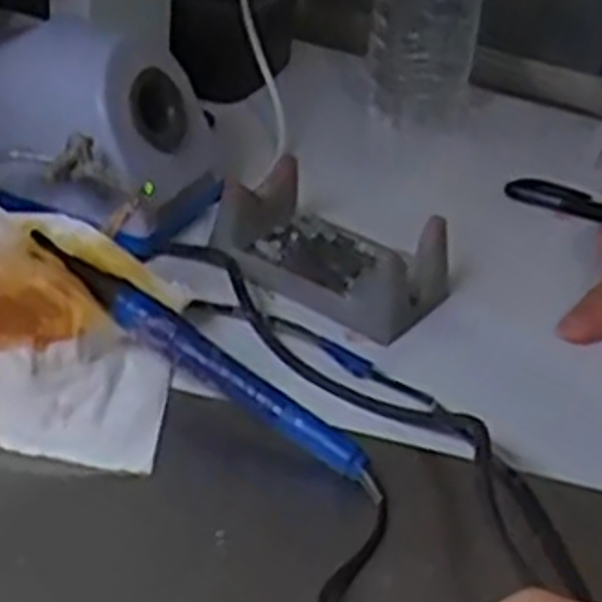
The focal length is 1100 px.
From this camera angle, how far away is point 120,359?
1.564 feet

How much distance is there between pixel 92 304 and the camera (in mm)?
458

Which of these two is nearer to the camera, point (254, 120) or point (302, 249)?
point (302, 249)

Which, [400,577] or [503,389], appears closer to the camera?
[400,577]

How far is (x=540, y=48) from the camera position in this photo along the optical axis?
1.082 meters

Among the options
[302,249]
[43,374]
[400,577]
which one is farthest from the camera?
[302,249]

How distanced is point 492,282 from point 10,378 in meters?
0.256

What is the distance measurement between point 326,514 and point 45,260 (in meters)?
0.160

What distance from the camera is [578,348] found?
0.526m

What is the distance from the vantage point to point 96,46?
0.560 m

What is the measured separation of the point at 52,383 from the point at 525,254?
28.1 centimetres

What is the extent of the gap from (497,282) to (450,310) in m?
0.046

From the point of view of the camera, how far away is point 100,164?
0.511 metres

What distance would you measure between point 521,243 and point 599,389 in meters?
0.130

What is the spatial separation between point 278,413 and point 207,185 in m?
0.209

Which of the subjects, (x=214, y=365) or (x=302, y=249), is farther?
(x=302, y=249)

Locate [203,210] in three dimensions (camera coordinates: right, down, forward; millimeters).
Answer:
(-54, -50, 607)

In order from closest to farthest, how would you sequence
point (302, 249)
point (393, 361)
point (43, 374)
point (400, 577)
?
point (400, 577) → point (43, 374) → point (393, 361) → point (302, 249)

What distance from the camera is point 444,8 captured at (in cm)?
70.8

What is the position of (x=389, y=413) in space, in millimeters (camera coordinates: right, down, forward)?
(37, 47, 465)

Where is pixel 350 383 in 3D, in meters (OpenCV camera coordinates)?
(0.022, 0.036, 0.479)

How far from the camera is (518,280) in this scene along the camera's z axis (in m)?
0.577

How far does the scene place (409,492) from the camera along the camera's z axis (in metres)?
0.433
